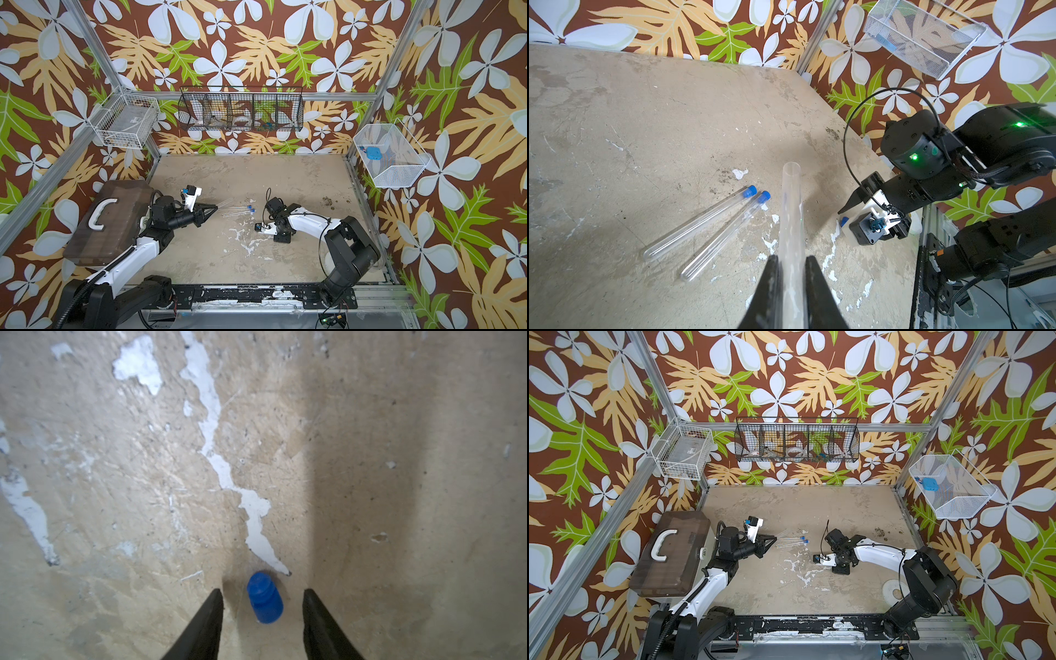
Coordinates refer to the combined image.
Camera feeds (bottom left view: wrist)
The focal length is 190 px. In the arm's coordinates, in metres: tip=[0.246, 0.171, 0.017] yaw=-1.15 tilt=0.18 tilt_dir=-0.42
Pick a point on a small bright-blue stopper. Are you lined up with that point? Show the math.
Small bright-blue stopper: pixel (264, 598)
Going straight down, the gripper lands at: (263, 599)
Error right in the picture ≈ 0.000 m
Error up in the picture ≈ 0.003 m
Picture right, in the arm's axes = (cos(yaw), sin(yaw)) = (cos(-1.15), sin(-1.15)) = (0.408, -0.913)
Picture up, in the arm's axes = (-sin(yaw), cos(yaw)) = (0.913, 0.408)
Move = error right × picture right + error up × picture up = 0.000 × (0.408, -0.913) + 0.003 × (0.913, 0.408) = (0.003, 0.001) m
New position = tip + move = (0.246, 0.171) + (0.003, 0.001) = (0.249, 0.172) m
Length of the move = √(0.003² + 0.001²) = 0.003 m
Lined up (within 0.02 m)? 0.003 < 0.02, so yes
